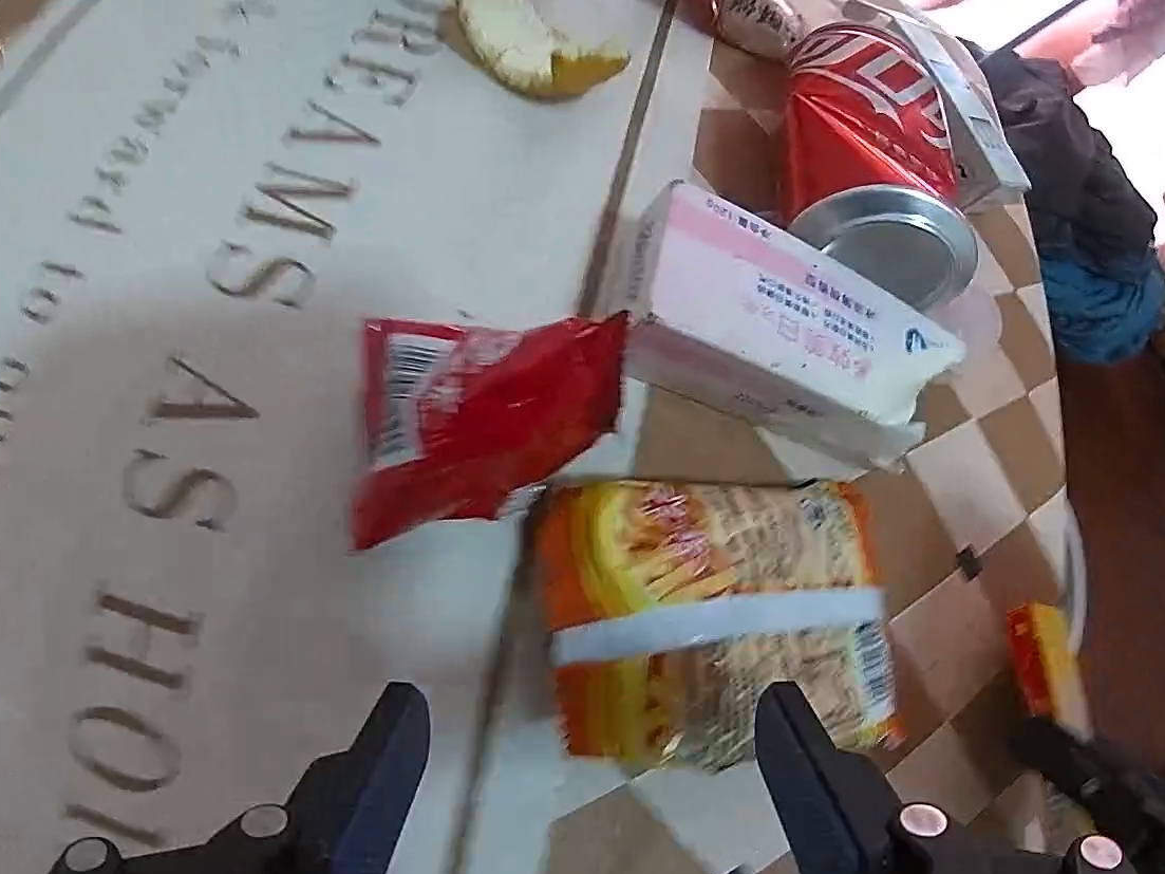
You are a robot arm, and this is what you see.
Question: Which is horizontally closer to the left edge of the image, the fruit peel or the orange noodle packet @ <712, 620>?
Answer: The fruit peel.

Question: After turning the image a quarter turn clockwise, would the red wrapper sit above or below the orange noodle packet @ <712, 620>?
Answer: Above.

